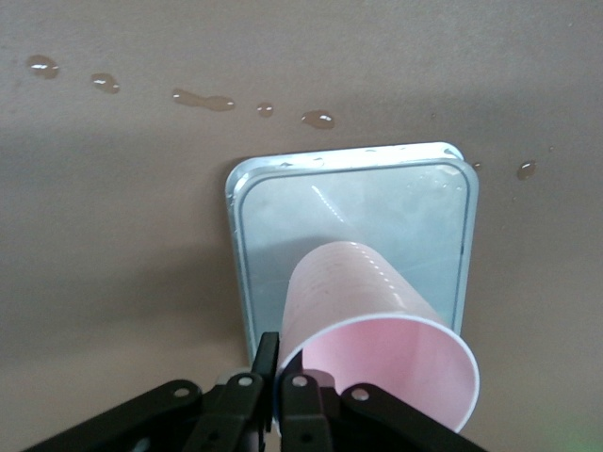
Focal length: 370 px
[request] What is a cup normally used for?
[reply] It is normally used for holding drinks.
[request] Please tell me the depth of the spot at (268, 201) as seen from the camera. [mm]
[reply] 198
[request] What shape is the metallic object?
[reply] Rectangular with rounded corners
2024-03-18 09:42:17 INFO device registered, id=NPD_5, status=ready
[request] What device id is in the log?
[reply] NPD_5
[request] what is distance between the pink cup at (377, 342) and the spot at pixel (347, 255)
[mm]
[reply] 51
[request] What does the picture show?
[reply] A black gripper is at a pink cup over a silvery rectangular tin or lid, on a brown surface with drops of liquid.
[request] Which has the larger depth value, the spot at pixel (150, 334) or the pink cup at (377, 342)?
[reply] spot at pixel (150, 334)
